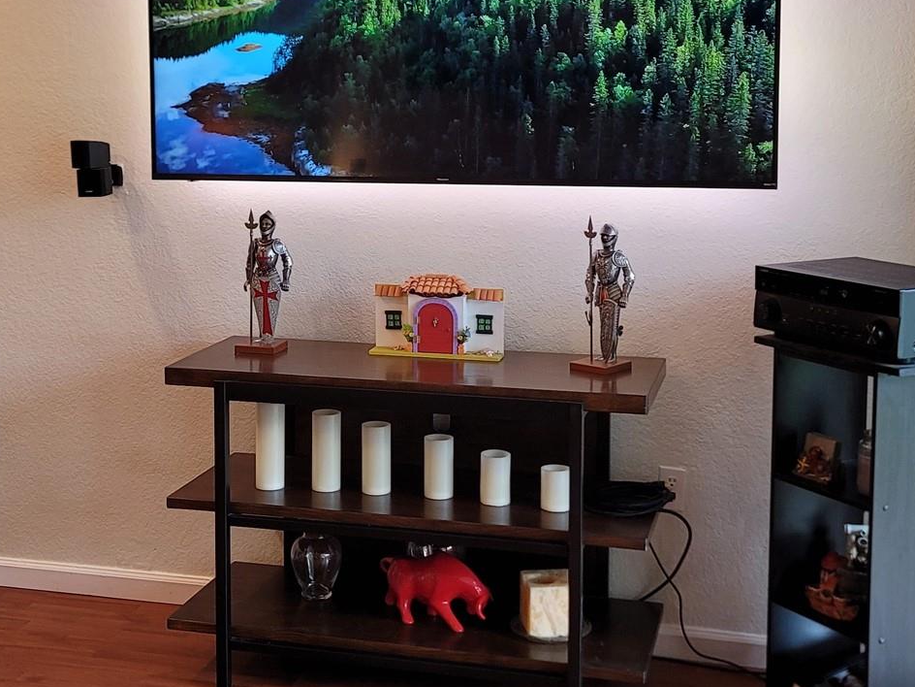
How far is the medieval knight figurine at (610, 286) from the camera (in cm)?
346.3
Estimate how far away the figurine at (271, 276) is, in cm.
372.4
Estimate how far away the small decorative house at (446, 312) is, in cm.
364.4
